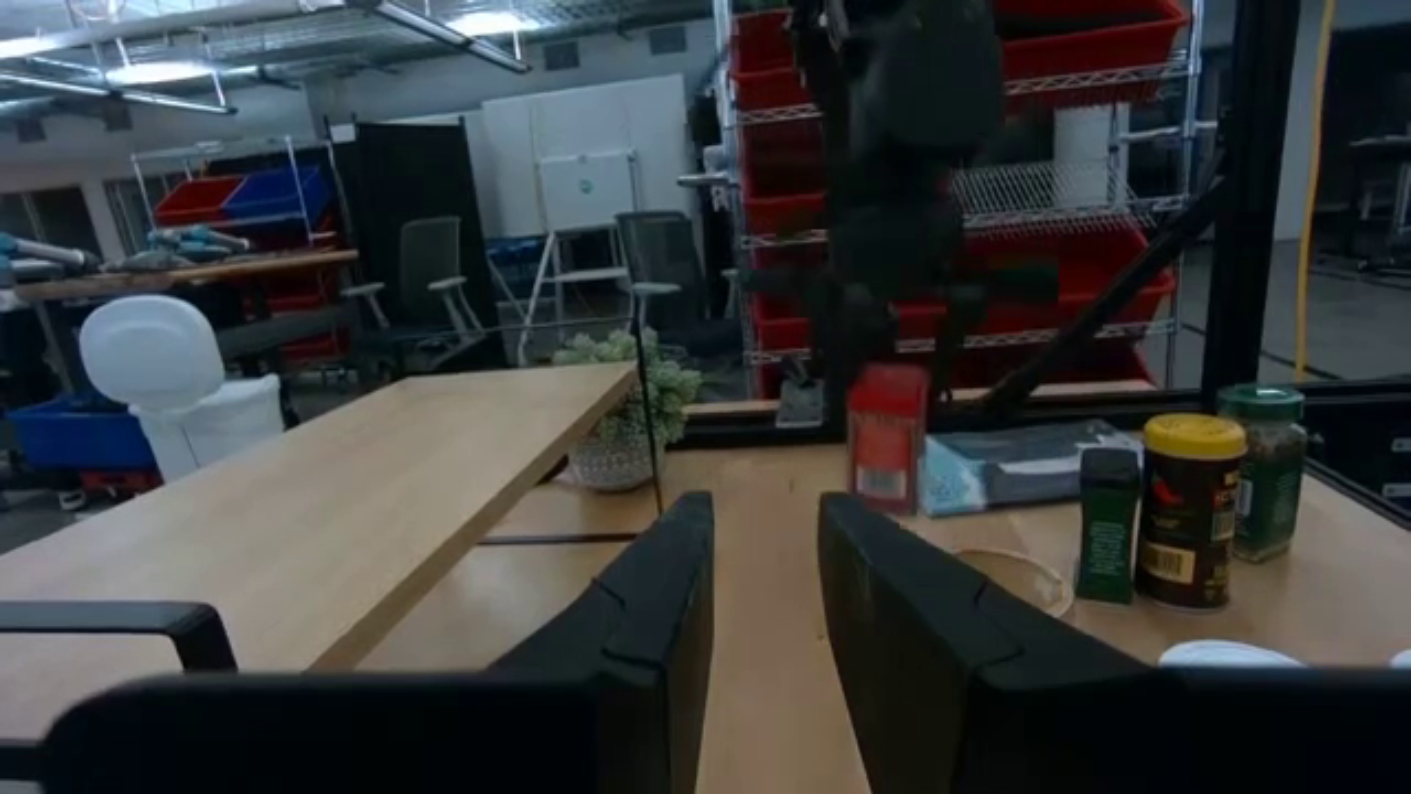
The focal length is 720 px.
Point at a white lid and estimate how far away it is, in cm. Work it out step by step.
Location: (148, 349)
Edge pixels: (152, 296), (152, 409)
Size in the image = 409 - 296 = 113 px
True size ~ 38.3 cm
Depth = focal length * true size / size in the image = 720 * 38.3 / 113 = 244.0 cm
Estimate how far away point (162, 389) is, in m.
2.36
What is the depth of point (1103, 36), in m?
1.90
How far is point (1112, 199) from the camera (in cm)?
216.7
